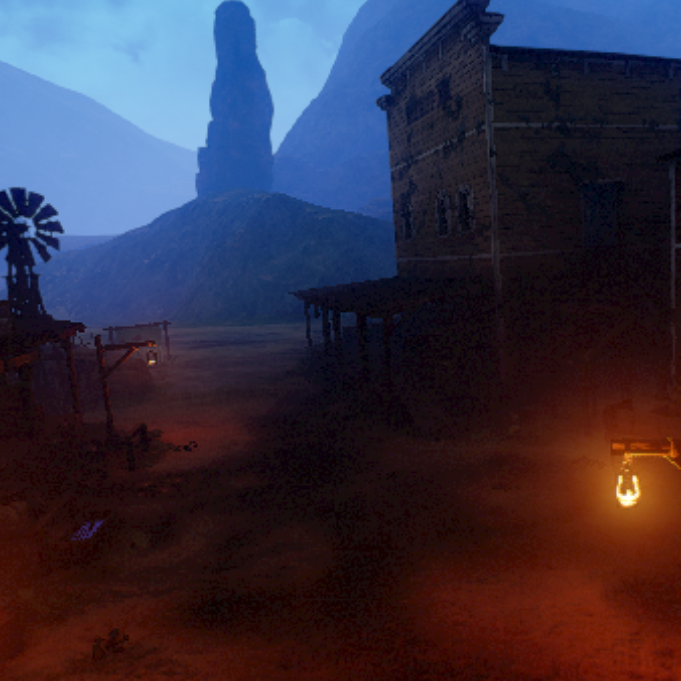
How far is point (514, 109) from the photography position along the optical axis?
19.5 metres

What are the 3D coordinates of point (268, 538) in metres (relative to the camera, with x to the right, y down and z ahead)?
(-1.28, 3.77, 12.60)

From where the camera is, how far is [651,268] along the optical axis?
19.3 metres

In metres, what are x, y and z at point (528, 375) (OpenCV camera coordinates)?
(6.27, 1.14, 20.55)

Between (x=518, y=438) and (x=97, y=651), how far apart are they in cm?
1146

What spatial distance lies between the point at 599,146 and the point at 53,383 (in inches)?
968

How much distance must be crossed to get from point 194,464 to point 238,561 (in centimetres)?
653

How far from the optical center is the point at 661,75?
20557 mm

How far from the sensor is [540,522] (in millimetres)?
11837

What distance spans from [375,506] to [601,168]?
45.7 feet

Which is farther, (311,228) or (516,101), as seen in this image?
(311,228)

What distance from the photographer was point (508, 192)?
64.8 feet

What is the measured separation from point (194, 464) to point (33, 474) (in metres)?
3.69

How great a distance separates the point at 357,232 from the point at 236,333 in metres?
20.7

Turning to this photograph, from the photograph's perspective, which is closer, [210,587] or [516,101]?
[210,587]

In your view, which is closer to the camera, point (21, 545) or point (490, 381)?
point (21, 545)

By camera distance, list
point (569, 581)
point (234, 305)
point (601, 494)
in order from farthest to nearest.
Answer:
1. point (234, 305)
2. point (601, 494)
3. point (569, 581)

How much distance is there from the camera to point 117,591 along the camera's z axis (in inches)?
444

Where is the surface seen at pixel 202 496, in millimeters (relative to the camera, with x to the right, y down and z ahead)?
(-3045, 3568, 15367)

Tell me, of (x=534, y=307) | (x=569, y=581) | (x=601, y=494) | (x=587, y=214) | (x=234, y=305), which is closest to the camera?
(x=569, y=581)

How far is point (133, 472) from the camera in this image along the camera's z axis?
58.5 feet

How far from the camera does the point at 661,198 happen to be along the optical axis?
21033 millimetres

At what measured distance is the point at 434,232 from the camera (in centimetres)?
2474
